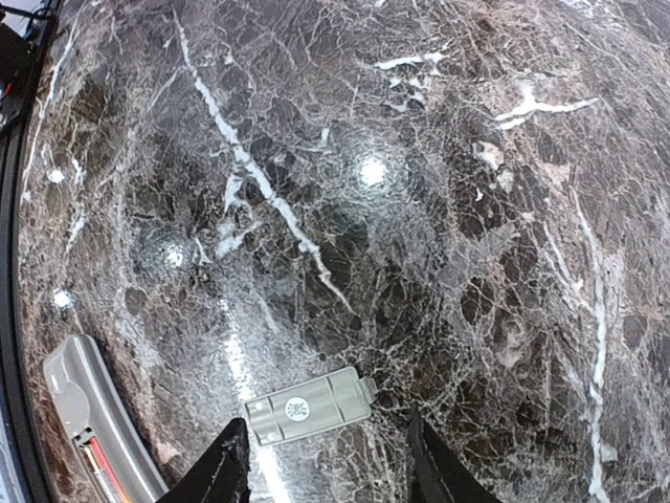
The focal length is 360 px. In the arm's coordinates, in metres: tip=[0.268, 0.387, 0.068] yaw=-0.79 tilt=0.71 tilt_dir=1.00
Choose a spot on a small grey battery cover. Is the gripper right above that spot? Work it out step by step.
Small grey battery cover: at (333, 400)
Going straight down, the gripper lands at: (350, 402)
Error right in the image: about -0.008 m
Error up in the image: about 0.001 m
Image right, in the arm's axes = (cos(yaw), sin(yaw)) = (cos(-0.79), sin(-0.79)) = (0.704, -0.710)
Image up, in the arm's axes = (-sin(yaw), cos(yaw)) = (0.710, 0.704)
Move = error right * image right + error up * image up = -0.008 * (0.704, -0.710) + 0.001 * (0.710, 0.704) = (-0.005, 0.006) m
Target = tip + move = (0.268, 0.387) + (-0.005, 0.006) = (0.263, 0.393) m
Length of the move = sqrt((-0.005)^2 + 0.006^2) = 0.008 m
Lined up (within 0.02 m)? 0.008 < 0.02, so yes
